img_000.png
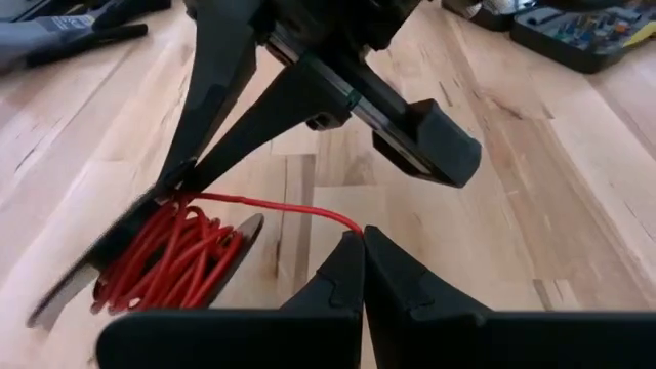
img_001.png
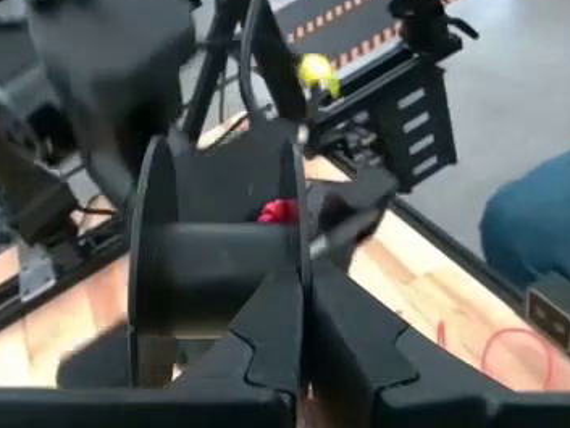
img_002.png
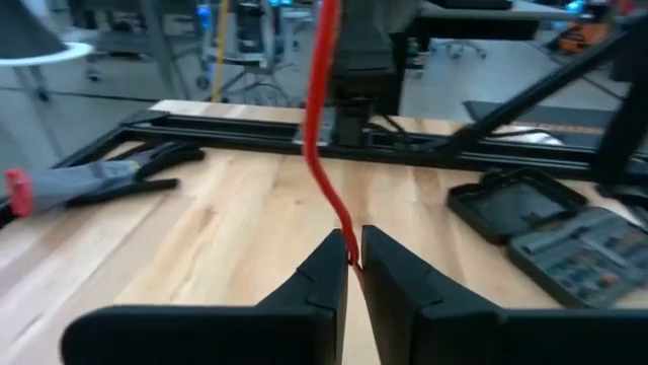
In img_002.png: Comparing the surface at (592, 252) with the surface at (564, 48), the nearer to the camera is the surface at (592, 252).
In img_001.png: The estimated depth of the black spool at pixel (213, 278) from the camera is 0.113 meters.
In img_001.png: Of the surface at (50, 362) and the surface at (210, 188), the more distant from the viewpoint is the surface at (50, 362).
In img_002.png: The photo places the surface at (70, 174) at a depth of 0.392 meters.
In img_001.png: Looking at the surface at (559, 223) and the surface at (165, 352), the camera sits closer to the surface at (165, 352).
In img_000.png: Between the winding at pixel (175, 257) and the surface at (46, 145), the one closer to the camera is the winding at pixel (175, 257).
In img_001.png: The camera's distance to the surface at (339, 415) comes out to 0.079 meters.
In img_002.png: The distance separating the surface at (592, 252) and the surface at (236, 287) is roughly 0.349 meters.
